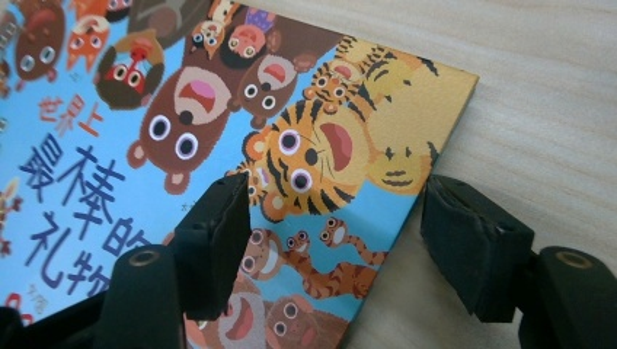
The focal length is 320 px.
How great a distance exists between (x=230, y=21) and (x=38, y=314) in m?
0.163

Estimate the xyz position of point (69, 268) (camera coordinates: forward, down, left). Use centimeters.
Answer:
(14.6, 4.4, 11.1)

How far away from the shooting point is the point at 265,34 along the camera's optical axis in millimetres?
134

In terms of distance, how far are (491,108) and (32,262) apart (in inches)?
8.44

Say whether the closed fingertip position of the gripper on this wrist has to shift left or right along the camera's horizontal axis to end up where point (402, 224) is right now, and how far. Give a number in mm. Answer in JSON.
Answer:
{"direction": "right", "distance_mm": 21}

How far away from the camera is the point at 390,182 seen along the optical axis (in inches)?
4.09

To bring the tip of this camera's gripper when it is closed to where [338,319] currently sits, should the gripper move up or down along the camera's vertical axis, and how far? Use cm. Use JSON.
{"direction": "down", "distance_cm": 4.0}

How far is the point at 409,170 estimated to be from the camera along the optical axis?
0.103 metres

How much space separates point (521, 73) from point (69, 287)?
8.05 inches

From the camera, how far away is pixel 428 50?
0.116 meters

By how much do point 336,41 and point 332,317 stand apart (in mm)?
100

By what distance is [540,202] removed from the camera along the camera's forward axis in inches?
3.84

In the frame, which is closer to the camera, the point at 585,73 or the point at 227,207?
the point at 227,207

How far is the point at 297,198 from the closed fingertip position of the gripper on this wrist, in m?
0.013

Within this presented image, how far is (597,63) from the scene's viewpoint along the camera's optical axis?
0.325 feet

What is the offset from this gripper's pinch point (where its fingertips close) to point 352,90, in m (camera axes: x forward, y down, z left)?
(0.003, -0.037, -0.007)

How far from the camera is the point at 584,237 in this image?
9.3 cm

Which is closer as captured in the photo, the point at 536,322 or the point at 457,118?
the point at 536,322

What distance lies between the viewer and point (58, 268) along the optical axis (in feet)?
0.487

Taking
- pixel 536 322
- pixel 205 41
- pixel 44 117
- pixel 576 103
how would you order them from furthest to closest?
pixel 44 117
pixel 205 41
pixel 576 103
pixel 536 322

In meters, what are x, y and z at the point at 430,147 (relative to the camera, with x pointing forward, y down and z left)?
(0.102, -0.009, -0.039)

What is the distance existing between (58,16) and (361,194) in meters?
0.212

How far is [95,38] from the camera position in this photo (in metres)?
0.172

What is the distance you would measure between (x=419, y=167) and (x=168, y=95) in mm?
115

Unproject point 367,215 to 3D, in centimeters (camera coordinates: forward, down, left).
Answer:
(10.4, 1.4, -2.0)

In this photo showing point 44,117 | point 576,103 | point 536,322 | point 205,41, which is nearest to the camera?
point 536,322

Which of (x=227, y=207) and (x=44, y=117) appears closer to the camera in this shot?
(x=227, y=207)
